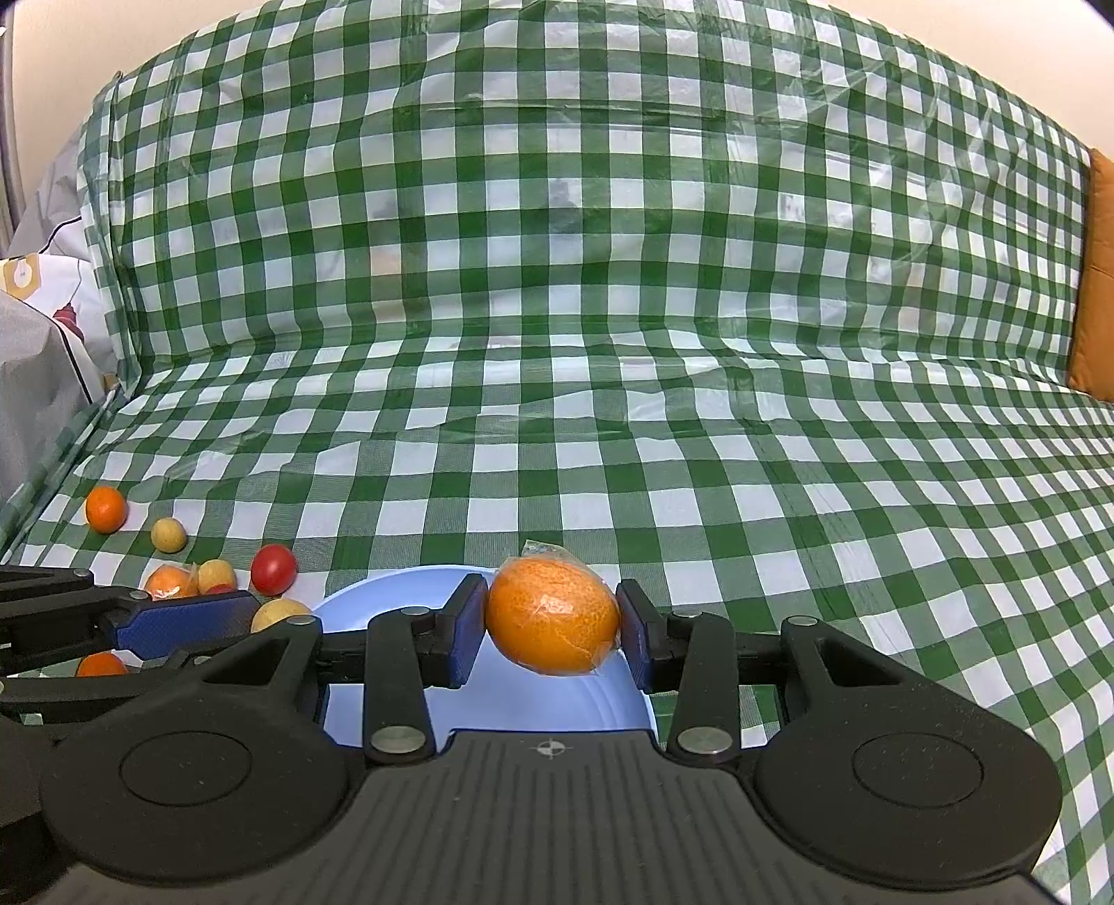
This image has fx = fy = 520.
If the orange fruit at (551, 617) started tipping sideways toward the red tomato at (272, 567), which side of the orange fruit at (551, 617), left or right as the camera sees it, would need a brace?
a) right
b) left
Answer:
b
If the two objects were slid sideways until they lined up along the camera's line of sight, which would block the other from view, the orange fruit at (551, 617) or the red tomato at (272, 567)?
a) the orange fruit
b) the red tomato
Answer:
a
Where should a text box go to avoid covering the red tomato at (272, 567), left or right?
a) right
b) left
Answer:
a
If the camera fired its flash, would the red tomato at (272, 567) catch more of that light than the orange fruit at (551, 617)?
a) no
b) yes
Answer:
a
